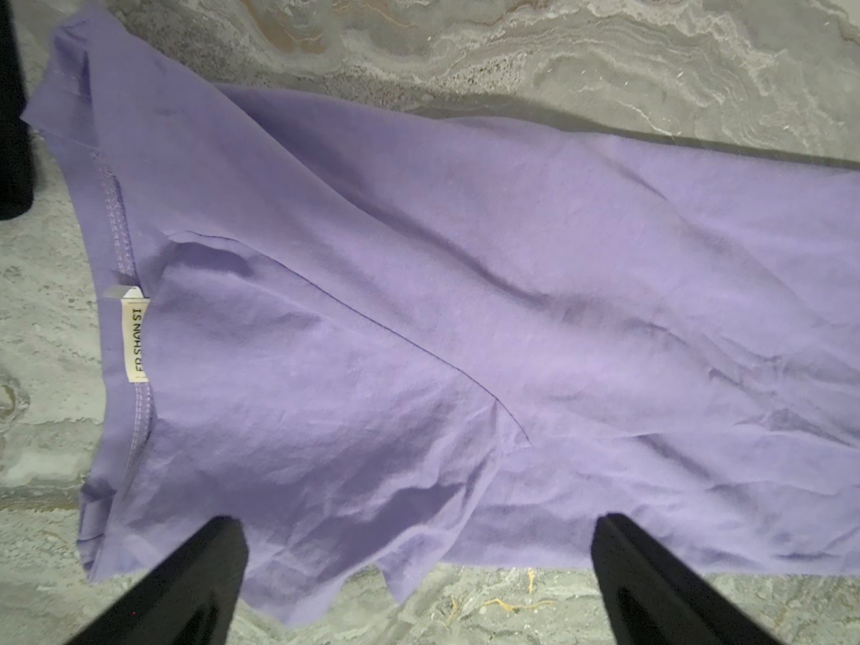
**Exercise: find the lateral displacement from the fingertips to the purple shirt at <473, 297>. (Unit: cm)**
2.7 centimetres right or so.

**How far in front of the tool tip does the purple shirt at <473, 297> sit along the tool axis, ignoring sideways offset? (Unit: cm)**
Approx. 12.0 centimetres.

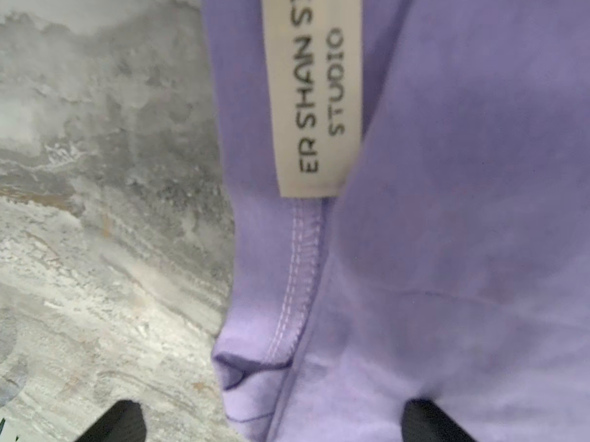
**Exercise: find the lateral displacement from the fingertips to the cream sewn-in tag. (Unit: cm)**
0.7 centimetres right or so.

**How far in front of the tool tip does the cream sewn-in tag sit along the tool axis, ignoring sideways offset? (Unit: cm)**
Approx. 0.9 centimetres.

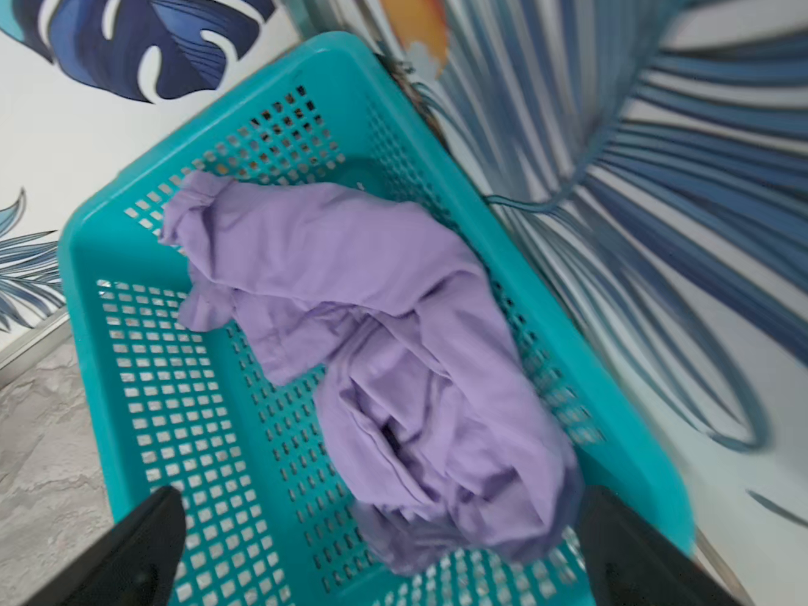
**Exercise: find the lateral displacement from the fingertips to the crumpled lavender shirt at <378, 363>. (Unit: cm)**
0.7 centimetres left or so.

**How far in front of the tool tip does the teal basket at <174, 401> sit along the tool axis, ignoring sideways offset? (Unit: cm)**
Approx. 15.9 centimetres.

